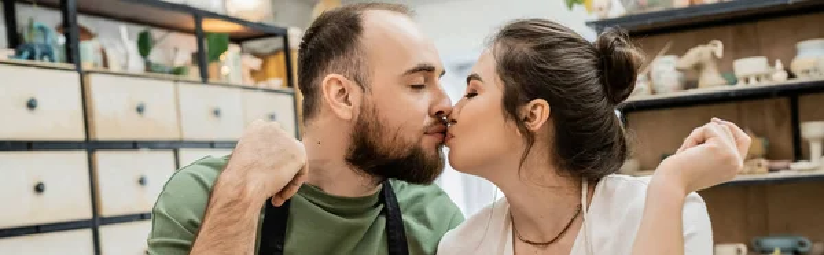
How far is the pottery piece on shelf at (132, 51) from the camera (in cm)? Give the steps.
Edge pixels: (126, 25), (135, 72)
Real span ≈ 21.1 cm
Span in the image = √((135 - 126)² + (72 - 25)²) = 48 px
Focal length ≈ 720 px
Depth = focal length · real span / span in the image = 720 · 21.1 / 48 = 316.5 cm
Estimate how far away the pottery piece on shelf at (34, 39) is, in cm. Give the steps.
Edge pixels: (32, 18), (32, 60)
Real span ≈ 15.8 cm
Span in the image = 60 - 18 = 42 px
Depth = focal length · real span / span in the image = 720 · 15.8 / 42 = 270.9 cm
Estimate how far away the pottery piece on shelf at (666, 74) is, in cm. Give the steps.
Edge pixels: (666, 54), (666, 92)
Real span ≈ 17.8 cm
Span in the image = 92 - 54 = 38 px
Depth = focal length · real span / span in the image = 720 · 17.8 / 38 = 337.3 cm
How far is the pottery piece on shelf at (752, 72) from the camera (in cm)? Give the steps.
Edge pixels: (733, 70), (772, 70)
Real span ≈ 17.2 cm
Span in the image = 772 - 733 = 39 px
Depth = focal length · real span / span in the image = 720 · 17.2 / 39 = 317.5 cm
